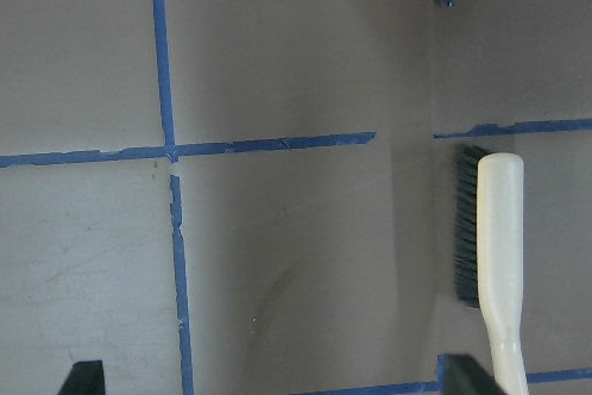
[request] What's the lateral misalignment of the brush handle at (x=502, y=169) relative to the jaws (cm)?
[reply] 21.3 centimeters to the right
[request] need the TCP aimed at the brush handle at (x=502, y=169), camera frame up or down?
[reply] up
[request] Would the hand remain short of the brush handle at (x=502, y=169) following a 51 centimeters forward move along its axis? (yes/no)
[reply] no
